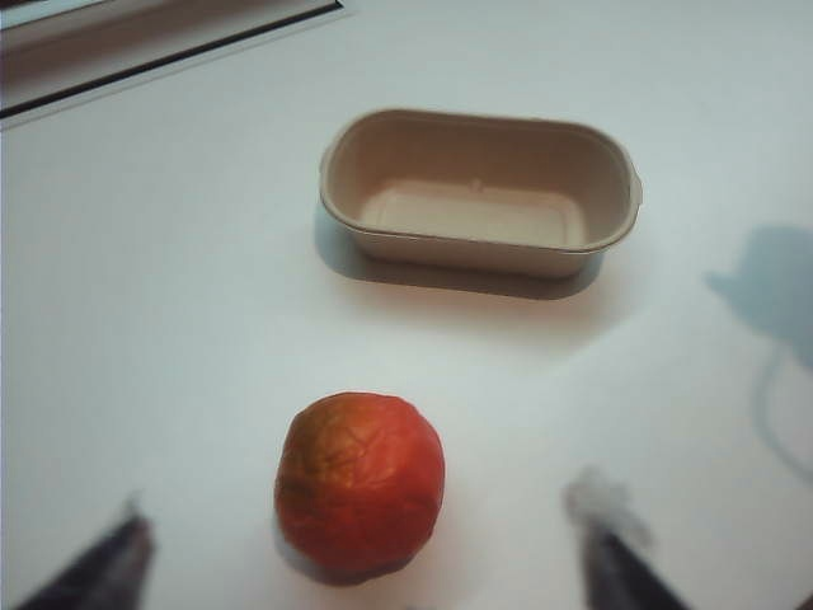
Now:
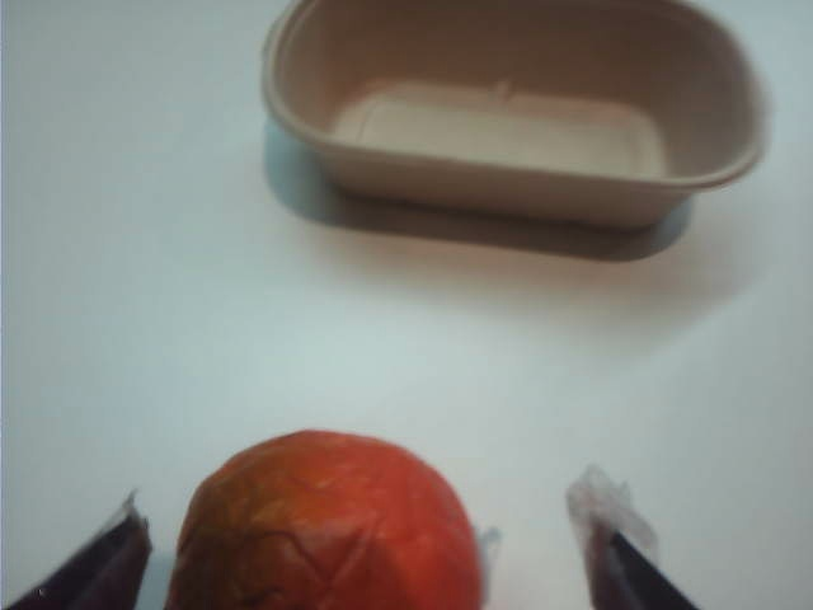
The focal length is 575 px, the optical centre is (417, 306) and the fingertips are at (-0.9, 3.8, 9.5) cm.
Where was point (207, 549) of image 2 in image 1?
[305, 438]
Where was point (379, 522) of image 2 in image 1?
[390, 425]
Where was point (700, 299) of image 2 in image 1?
[599, 325]
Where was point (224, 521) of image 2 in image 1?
[312, 426]
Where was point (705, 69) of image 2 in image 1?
[605, 169]
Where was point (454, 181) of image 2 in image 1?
[440, 248]
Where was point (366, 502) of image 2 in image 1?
[384, 416]
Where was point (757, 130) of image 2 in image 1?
[631, 207]
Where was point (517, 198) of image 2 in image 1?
[481, 259]
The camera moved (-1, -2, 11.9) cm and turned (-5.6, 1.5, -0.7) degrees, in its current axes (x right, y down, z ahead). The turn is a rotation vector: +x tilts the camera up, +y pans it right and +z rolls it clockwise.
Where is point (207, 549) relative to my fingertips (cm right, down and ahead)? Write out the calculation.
Match in image 1: (305, 438)
Lens distortion: small
With the camera's turn undone = (305, 438) rotated by (5.6, -1.5, 0.7) degrees = (290, 379)
Shift in y = 379 − 549 = -170 px
Pixels from centre = 379 − 306 = 73 px
Depth = (focal length × move down − pixels from centre × move ahead) ÷ shift = (575 × (-2) − 73 × 11.9) ÷ (-170) = (-1150 − 868.7) ÷ (-170) = -2018.7 ÷ (-170) = 11.9 cm
Right of the camera = (x − centre x) × depth ÷ focal length = (207 − 417) × 11.9 ÷ 575 = -4.3 cm
Down from the camera = (y − centre y) × depth ÷ focal length = (549 − 306) × 11.9 ÷ 575 = 5.0 cm
Offset = (right, down, depth) − fingertips = (-4.3, 5.0, 11.9) − (-0.9, 3.8, 9.5) = (-3.4, 1.2, 2.4) cm
If I closed now, would that point be between the fingertips? no
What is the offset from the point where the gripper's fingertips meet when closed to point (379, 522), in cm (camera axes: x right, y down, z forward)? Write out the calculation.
Match in image 1: (390, 425)
Lens distortion: small
With the camera's turn undone = (390, 425) rotated by (5.6, -1.5, 0.7) degrees = (374, 367)
Shift in y = 367 − 522 = -155 px
Pixels from centre = 367 − 306 = 61 px
Depth = (focal length × move down − pixels from centre × move ahead) ÷ shift = (575 × (-2) − 61 × 11.9) ÷ (-155) = (-1150 − 725.9) ÷ (-155) = -1875.9 ÷ (-155) = 12.1 cm
Right of the camera = (x − centre x) × depth ÷ focal length = (379 − 417) × 12.1 ÷ 575 = -0.8 cm
Down from the camera = (y − centre y) × depth ÷ focal length = (522 − 306) × 12.1 ÷ 575 = 4.5 cm
Offset = (right, down, depth) − fingertips = (-0.8, 4.5, 12.1) − (-0.9, 3.8, 9.5) = (0.1, 0.7, 2.6) cm
If I closed now, would that point be between the fingertips? no
